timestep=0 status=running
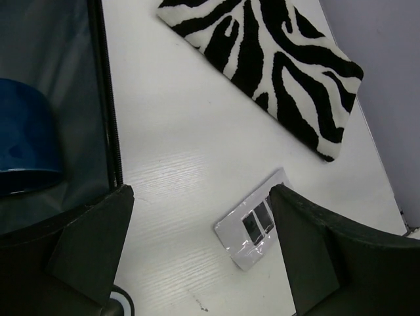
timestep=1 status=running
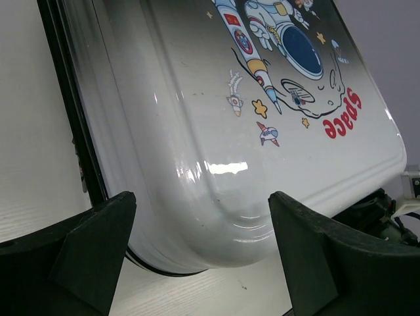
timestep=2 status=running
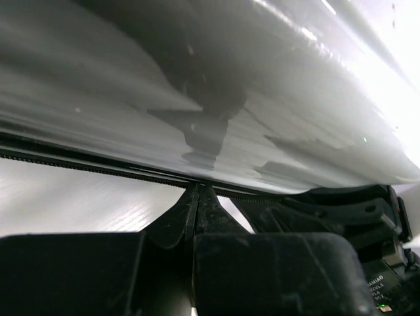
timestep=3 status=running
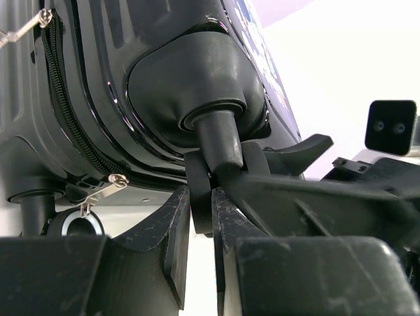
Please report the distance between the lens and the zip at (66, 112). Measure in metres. Roughly 0.137 m.
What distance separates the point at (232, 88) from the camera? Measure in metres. The point at (232, 88) sits about 0.123 m away.
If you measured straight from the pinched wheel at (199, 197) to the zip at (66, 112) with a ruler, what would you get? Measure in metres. About 0.086 m, straight-line.
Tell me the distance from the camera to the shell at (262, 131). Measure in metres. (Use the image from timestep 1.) Roughly 0.196 m from the viewpoint.
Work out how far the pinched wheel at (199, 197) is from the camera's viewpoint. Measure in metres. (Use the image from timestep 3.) I'd say 0.128 m.
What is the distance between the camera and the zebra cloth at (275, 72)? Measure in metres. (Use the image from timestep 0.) It's about 0.462 m away.
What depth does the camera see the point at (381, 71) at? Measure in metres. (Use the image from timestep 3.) It's roughly 0.725 m from the lens.
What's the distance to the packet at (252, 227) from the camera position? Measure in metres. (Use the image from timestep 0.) 0.386 m, roughly.
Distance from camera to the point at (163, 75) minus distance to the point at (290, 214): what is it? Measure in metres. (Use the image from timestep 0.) 0.262 m, approximately.
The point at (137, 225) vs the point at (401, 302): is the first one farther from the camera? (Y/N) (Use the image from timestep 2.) Y
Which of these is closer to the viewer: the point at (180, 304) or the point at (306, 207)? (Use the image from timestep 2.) The nearer one is the point at (180, 304).
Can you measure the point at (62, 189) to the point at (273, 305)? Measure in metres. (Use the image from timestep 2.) Close to 0.238 m.
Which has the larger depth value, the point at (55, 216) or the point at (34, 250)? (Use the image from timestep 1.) The point at (55, 216) sits farther back.
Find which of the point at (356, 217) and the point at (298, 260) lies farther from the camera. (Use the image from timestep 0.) Looks like the point at (356, 217).
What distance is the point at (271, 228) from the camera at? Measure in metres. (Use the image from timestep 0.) Maybe 0.402 m.
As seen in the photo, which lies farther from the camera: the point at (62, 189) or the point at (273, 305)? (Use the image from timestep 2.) That would be the point at (62, 189).
